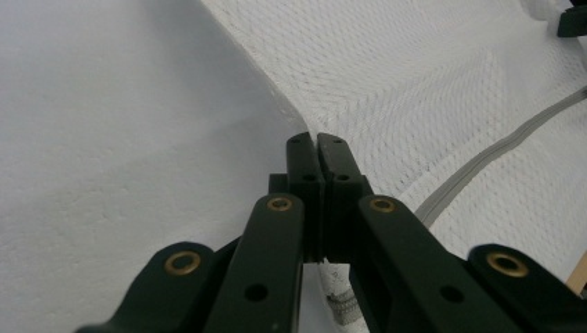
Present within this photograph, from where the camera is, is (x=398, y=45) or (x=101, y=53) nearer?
(x=101, y=53)

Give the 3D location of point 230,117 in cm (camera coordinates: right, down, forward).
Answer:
(-2.6, -2.0, 12.3)

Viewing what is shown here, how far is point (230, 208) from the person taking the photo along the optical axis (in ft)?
0.41

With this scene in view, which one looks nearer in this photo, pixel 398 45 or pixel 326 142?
pixel 326 142

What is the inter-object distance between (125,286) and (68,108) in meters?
0.07

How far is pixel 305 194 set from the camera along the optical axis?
0.271 feet

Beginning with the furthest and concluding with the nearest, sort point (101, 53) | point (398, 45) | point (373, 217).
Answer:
point (398, 45) > point (101, 53) > point (373, 217)

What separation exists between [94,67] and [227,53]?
0.05 m

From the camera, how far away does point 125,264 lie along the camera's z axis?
0.338 feet

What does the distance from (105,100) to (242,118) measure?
0.05 metres

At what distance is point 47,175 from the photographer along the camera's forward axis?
10.2 cm

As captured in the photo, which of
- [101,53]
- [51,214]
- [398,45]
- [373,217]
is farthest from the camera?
[398,45]

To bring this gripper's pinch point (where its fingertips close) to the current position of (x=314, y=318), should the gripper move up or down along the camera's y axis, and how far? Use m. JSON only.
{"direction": "down", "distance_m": 0.061}

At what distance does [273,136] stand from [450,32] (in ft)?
0.70

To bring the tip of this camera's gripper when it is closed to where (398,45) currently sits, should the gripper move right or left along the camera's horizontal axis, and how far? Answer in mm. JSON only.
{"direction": "right", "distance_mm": 71}

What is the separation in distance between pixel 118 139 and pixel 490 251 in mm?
124

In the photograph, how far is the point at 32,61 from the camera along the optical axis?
0.367 feet

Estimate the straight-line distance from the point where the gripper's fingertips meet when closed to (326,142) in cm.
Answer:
0.8

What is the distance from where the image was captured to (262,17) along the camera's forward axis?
17.2cm

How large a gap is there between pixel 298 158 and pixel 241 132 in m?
0.04

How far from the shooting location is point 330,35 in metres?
0.19

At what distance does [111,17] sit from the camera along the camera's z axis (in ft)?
0.43

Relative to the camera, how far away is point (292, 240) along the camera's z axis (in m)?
0.06

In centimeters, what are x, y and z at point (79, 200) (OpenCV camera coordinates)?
(-7.4, 1.2, 10.3)

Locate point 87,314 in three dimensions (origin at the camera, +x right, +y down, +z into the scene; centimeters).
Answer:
(-6.5, 4.7, 9.4)

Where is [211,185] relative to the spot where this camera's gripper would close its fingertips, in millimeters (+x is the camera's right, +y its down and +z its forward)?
(-39, 12, 16)

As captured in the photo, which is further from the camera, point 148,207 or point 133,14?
point 133,14
